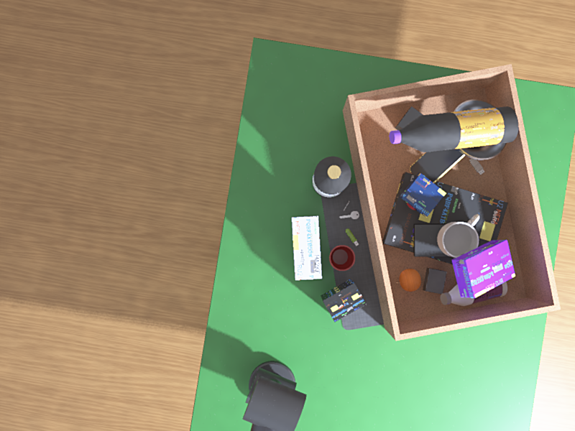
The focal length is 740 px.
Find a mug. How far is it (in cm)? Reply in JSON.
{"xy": [458, 238], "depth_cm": 189.7}
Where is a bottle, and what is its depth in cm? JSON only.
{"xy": [331, 177], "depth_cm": 169.2}
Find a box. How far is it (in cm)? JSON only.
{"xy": [422, 195], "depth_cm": 187.9}
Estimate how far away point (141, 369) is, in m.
2.677
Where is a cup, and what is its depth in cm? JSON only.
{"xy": [342, 258], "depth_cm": 199.3}
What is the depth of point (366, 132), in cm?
200.4
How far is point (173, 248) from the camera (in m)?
2.686
